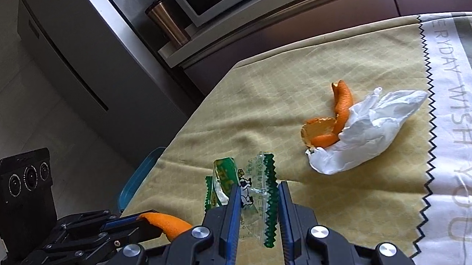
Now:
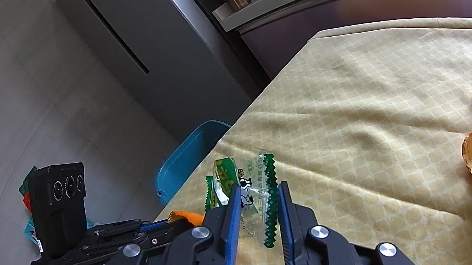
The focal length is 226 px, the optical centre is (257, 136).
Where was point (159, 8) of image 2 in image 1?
[112, 50]
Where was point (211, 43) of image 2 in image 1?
[159, 80]
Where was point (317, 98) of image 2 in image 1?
[221, 117]
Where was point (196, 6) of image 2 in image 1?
[143, 46]
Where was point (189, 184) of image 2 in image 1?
[137, 193]
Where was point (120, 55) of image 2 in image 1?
[81, 94]
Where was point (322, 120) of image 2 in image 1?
[221, 132]
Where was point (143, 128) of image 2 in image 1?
[108, 164]
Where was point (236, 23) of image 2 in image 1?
[179, 59]
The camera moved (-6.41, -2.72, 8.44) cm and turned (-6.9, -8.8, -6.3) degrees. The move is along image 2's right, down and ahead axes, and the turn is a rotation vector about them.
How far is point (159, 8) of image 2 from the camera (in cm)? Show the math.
In image 1: (112, 50)
Lens distortion: too large to triangulate
Estimated depth ≈ 60.2 cm
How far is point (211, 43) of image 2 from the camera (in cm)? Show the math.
In image 1: (159, 80)
Lens distortion: too large to triangulate
Estimated depth ≈ 66.9 cm
